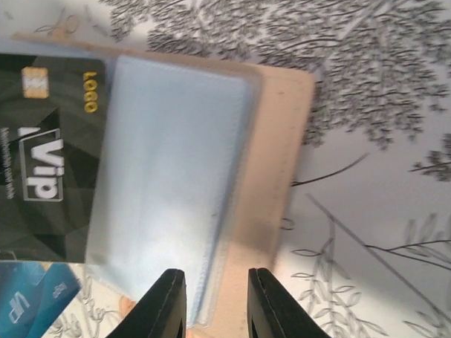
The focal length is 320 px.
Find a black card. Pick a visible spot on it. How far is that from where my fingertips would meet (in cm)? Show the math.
Where the fingertips would meet: pixel (221, 285), depth ≈ 9.5 cm
Black card: pixel (35, 98), depth ≈ 12.0 cm
Ahead = object depth - fingertip depth = 12.0 - 9.5 = 2.5 cm
Right of the fingertips ≈ -7.0 cm
Down from the fingertips ≈ -6.2 cm
Straight-line distance = sqrt(ahead^2 + right^2 + down^2) = sqrt(2.5^2 + (-7.0)^2 + (-6.2)^2) = 9.7 cm
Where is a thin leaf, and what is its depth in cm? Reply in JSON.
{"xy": [422, 330], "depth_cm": 9.5}
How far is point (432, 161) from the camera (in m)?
0.091
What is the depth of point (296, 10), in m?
0.105
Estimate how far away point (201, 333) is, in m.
0.122
